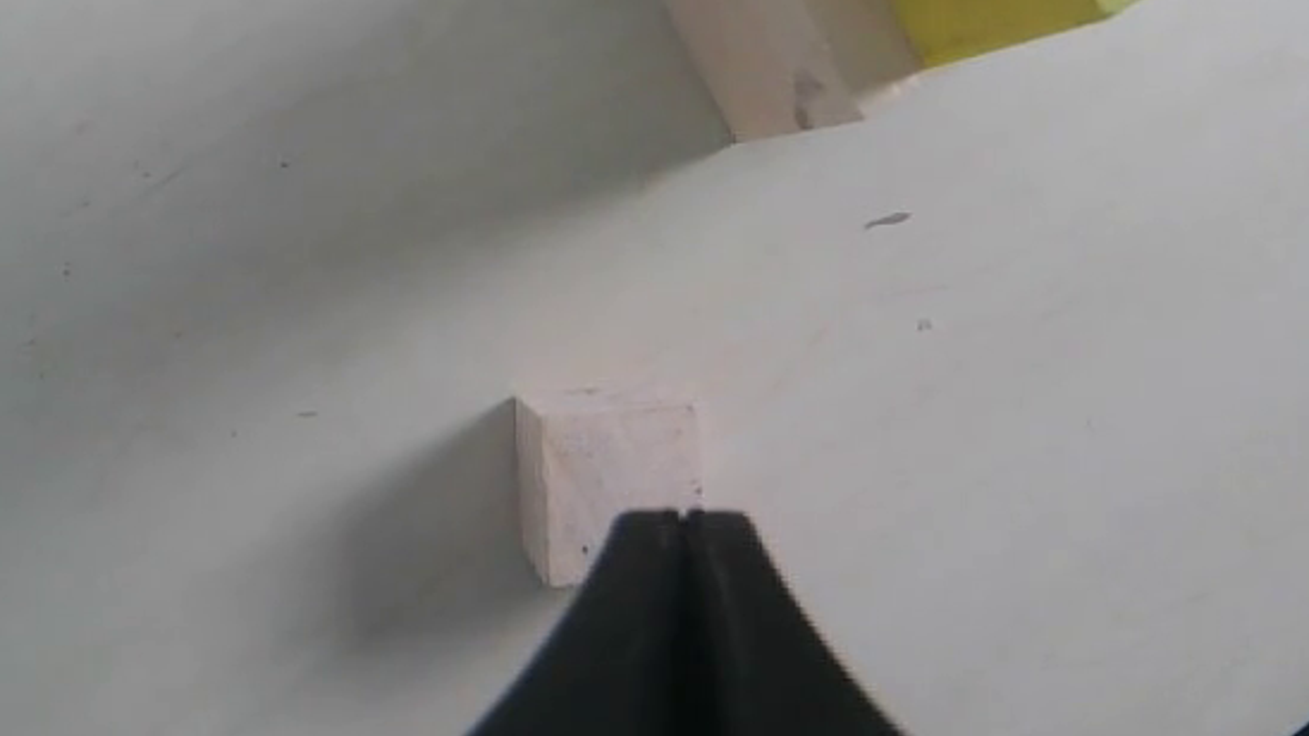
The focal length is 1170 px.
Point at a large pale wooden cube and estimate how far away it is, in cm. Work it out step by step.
Location: (598, 457)
Endpoints: (519, 492), (700, 482)
Apparent size = √((700 − 519)² + (492 − 482)²) = 181 px
Physical size ≈ 4.6 cm
Depth = focal length × physical size / apparent size = 1170 × 4.6 / 181 = 29.7 cm
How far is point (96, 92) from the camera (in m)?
0.275
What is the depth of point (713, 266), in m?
0.319
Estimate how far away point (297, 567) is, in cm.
29.2
